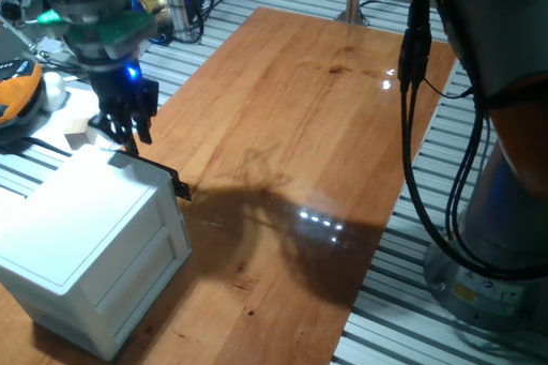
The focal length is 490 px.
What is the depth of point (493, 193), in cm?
67.5
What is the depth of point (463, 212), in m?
0.711
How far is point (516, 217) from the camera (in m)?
0.657
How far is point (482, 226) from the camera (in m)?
0.680
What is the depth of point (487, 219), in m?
0.675
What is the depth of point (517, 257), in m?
0.662
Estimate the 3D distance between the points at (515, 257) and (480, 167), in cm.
13.3
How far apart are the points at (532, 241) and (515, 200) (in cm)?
5.7
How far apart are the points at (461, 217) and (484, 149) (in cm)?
10.3
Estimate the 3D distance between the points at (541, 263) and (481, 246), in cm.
7.7
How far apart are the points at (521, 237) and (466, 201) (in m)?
0.090
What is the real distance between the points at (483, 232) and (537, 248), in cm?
6.9
